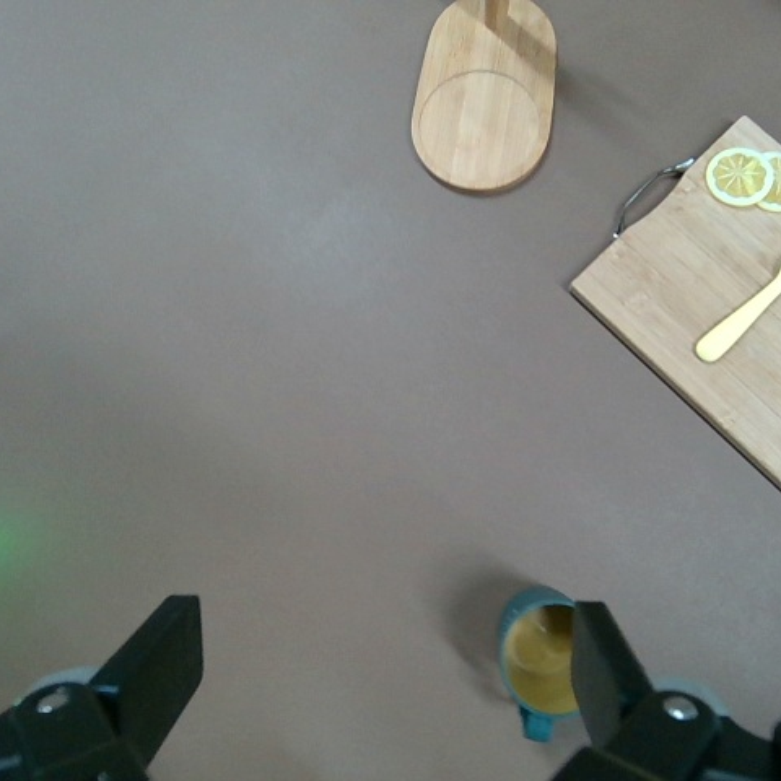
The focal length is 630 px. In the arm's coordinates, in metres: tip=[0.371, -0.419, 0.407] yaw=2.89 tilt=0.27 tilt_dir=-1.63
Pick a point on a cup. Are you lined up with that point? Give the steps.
Cup: pixel (547, 667)
Going straight down, the gripper lands at: (442, 544)
Gap right in the picture ~ 0.083 m
Gap up in the picture ~ -0.095 m
Picture right, in the arm's axes = (cos(yaw), sin(yaw)) = (cos(2.89), sin(2.89)) = (-0.969, 0.249)
Picture up, in the arm's axes = (-sin(yaw), cos(yaw)) = (-0.249, -0.969)
Move = gap right * picture right + gap up * picture up = 0.083 * (-0.969, 0.249) + (-0.095) * (-0.249, -0.969) = (-0.057, 0.113) m
Target = tip + move = (0.371, -0.419) + (-0.057, 0.113) = (0.314, -0.306) m
Length of the move = sqrt((-0.057)**2 + 0.113**2) = 0.127 m
Lined up (within 0.02 m)? 0.127 >= 0.02, so no
